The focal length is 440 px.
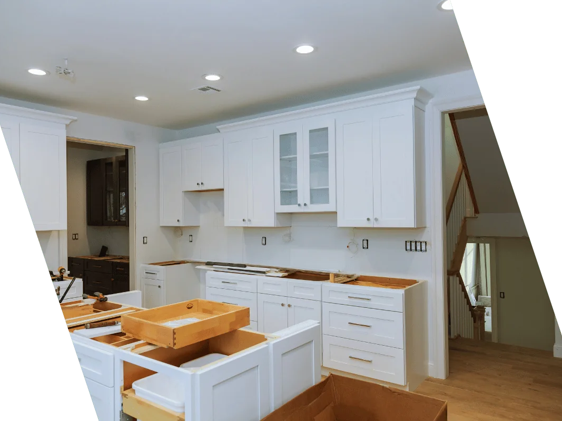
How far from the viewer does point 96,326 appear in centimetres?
225

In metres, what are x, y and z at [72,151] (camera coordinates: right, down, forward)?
(-3.07, -0.87, 6.43)

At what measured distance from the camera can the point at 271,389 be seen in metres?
1.77

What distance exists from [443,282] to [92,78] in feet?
11.0

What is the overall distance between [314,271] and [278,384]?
2.63m

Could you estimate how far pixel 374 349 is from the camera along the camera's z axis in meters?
3.45

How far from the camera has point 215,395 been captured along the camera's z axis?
4.97ft

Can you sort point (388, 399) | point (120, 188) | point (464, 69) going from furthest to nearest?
point (120, 188) → point (464, 69) → point (388, 399)

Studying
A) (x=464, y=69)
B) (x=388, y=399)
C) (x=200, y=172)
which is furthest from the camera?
(x=200, y=172)

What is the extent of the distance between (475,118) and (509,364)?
246cm

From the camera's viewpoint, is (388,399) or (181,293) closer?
(388,399)

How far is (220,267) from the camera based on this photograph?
4.85m

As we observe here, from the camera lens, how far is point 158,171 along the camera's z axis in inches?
217

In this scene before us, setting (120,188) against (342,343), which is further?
(120,188)

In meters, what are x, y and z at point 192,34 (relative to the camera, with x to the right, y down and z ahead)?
(-0.56, -1.10, 2.76)

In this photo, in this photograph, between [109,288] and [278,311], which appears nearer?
[278,311]

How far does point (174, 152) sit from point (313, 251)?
2144mm

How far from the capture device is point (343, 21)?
2.63 metres

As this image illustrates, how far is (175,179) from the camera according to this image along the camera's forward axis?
17.4ft

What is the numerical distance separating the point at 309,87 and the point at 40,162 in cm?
260

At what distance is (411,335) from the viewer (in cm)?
346

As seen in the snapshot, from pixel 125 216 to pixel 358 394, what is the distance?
15.7 feet

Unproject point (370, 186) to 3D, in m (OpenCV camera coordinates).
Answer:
(0.74, -0.21, 3.69)
